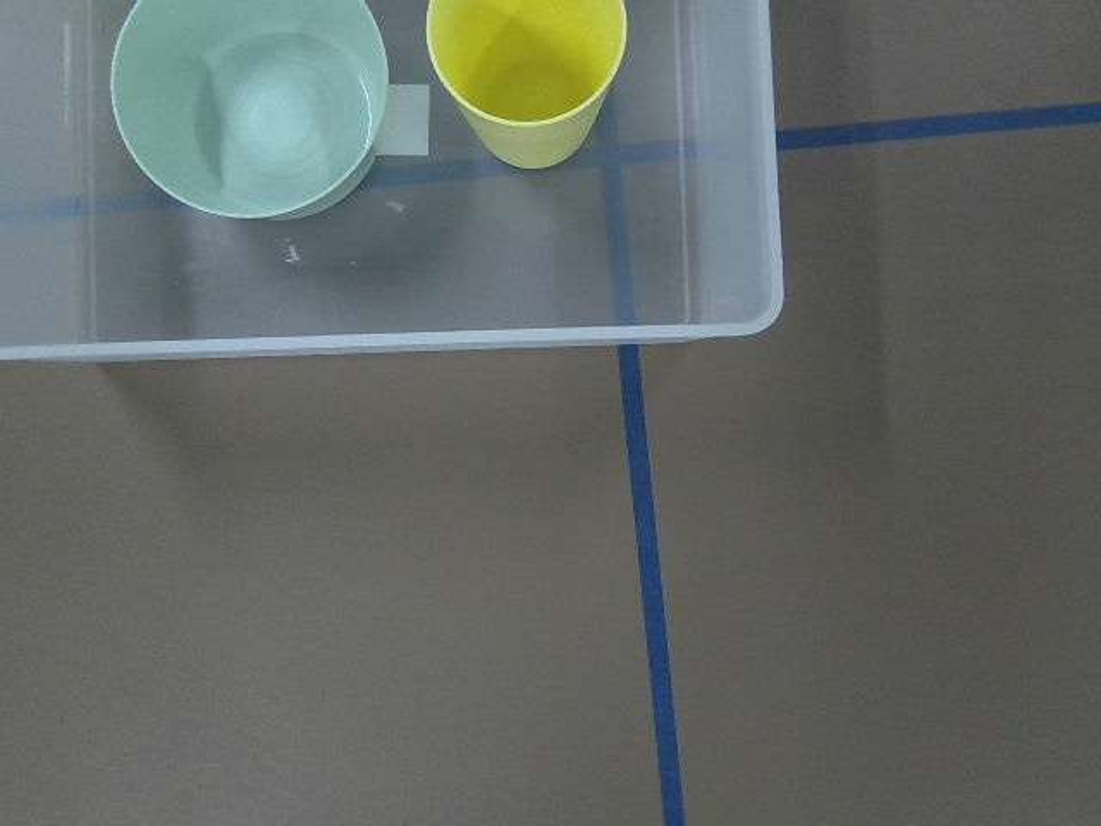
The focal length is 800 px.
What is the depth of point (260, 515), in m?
0.384
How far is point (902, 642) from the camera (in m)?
0.384
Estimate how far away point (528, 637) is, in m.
0.383
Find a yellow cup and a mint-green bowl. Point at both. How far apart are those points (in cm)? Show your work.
Yellow cup: at (525, 78), depth ≈ 38.7 cm
Mint-green bowl: at (250, 102), depth ≈ 38.7 cm
Offset across the image ≈ 13.4 cm
Depth offset = 38.7 − 38.7 = 0.0 cm
Total distance = √(offset across the image² + depth offset²) = √(13.4² + 0.0²) = 13.4 cm
